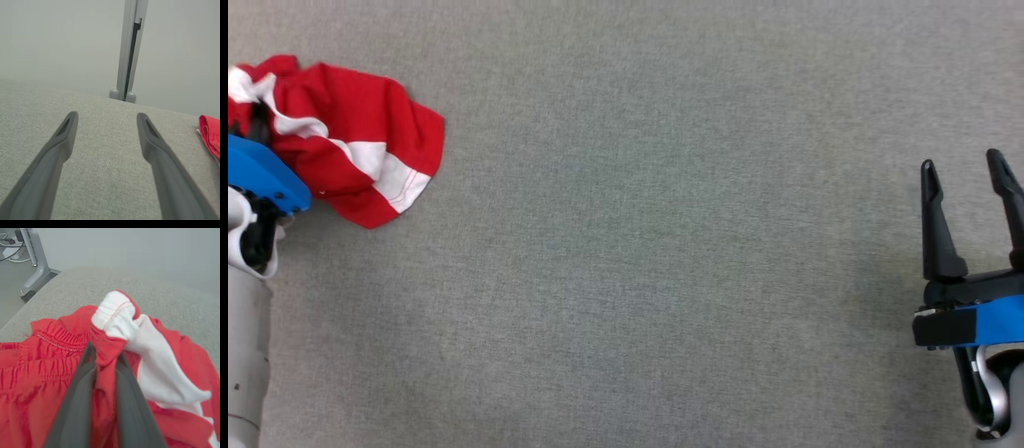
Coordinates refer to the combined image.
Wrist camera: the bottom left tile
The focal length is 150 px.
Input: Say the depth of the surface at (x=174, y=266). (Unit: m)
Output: Depth: 0.511 m.
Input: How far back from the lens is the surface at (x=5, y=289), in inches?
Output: Somewhere near 29.4 in.
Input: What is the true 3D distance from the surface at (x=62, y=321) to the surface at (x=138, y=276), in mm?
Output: It's about 187 mm.
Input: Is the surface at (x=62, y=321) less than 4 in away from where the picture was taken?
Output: No.
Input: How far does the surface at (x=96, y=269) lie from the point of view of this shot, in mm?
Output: I'd estimate 302 mm.
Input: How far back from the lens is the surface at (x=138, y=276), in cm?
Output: Roughly 28.4 cm.
